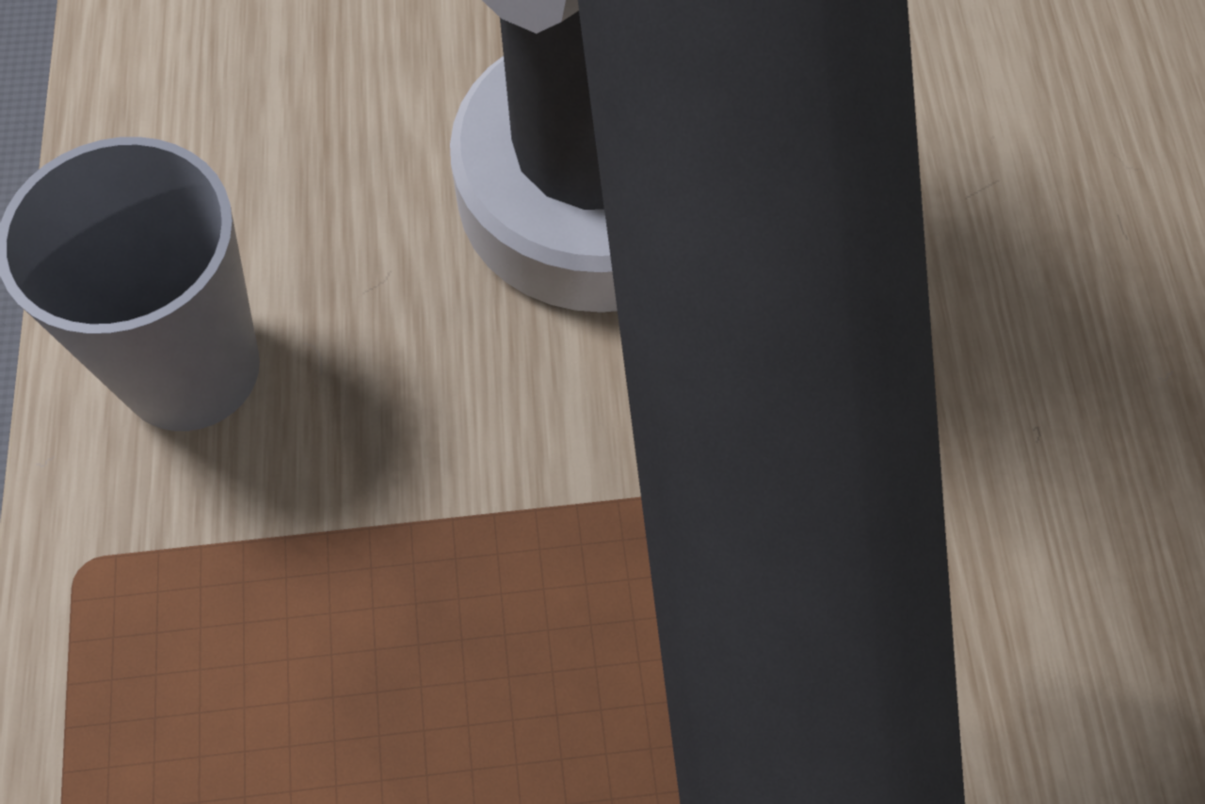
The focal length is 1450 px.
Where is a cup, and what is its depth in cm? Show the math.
Position in the image: (130, 264)
Opposite edges: (42, 168), (258, 370)
Size in the image = sqrt((258 - 42)^2 + (370 - 168)^2) = 296 px
Actual size: about 9.8 cm
Distance = focal length * actual size / size in the image = 1450 * 9.8 / 296 = 48.0 cm
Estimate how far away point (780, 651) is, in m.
0.28
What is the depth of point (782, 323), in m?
0.27
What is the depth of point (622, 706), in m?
0.46
